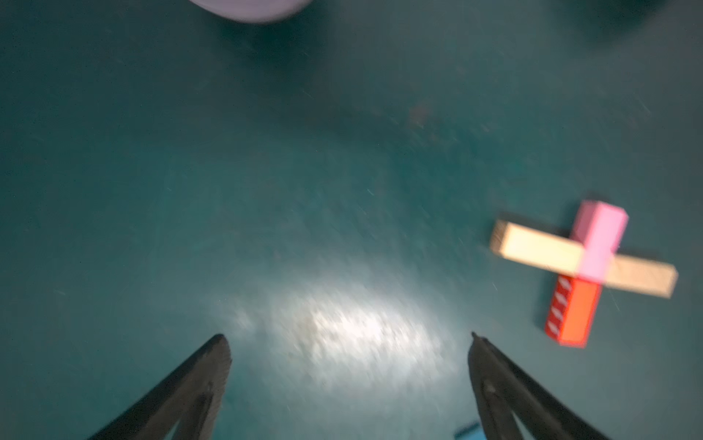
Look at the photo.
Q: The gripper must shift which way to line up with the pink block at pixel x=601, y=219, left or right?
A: right
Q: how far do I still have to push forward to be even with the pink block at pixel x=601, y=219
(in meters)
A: 0.119 m
